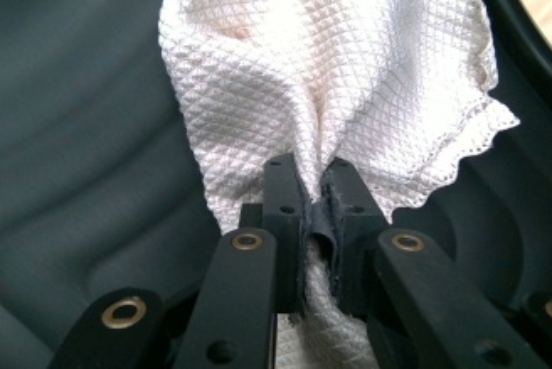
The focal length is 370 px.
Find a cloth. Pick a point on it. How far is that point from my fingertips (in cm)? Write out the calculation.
Where the fingertips would meet: at (307, 188), depth ≈ 11.2 cm
Cloth: at (330, 58), depth ≈ 10.2 cm
Forward = object depth − fingertip depth = 10.2 − 11.2 = -1.0 cm
Right of the fingertips ≈ 0.6 cm
Down from the fingertips ≈ -3.7 cm
Straight-line distance = √(forward² + right² + down²) = √((-1.0)² + 0.6² + (-3.7)²) = 3.9 cm
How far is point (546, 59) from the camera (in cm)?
12.3
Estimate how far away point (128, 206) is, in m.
0.16
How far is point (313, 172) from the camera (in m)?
0.10
